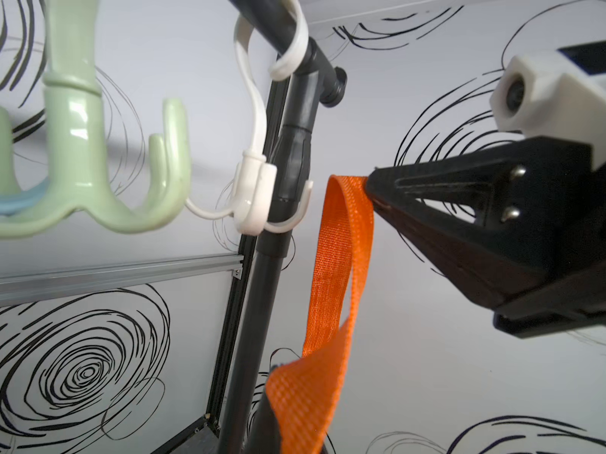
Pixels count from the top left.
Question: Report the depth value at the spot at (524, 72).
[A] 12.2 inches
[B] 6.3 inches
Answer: B

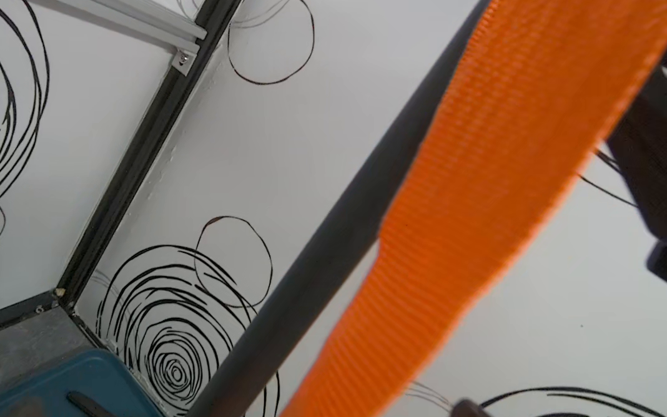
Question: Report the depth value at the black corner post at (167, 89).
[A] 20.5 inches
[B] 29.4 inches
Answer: A

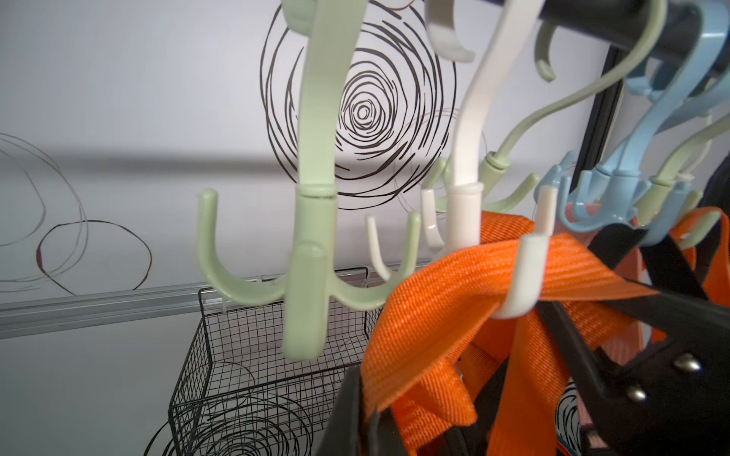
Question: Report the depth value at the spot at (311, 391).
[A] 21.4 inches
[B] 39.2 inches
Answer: A

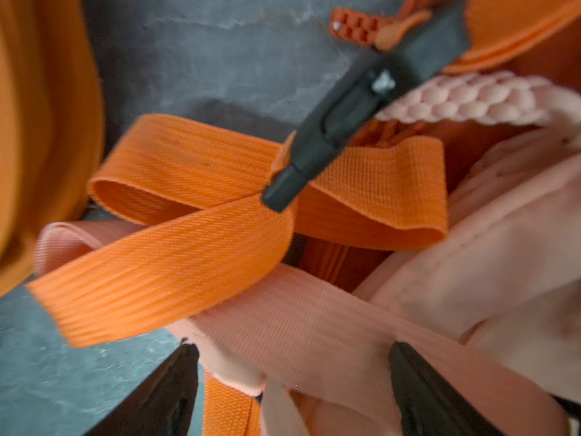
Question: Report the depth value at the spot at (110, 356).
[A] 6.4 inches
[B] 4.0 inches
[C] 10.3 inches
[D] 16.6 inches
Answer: A

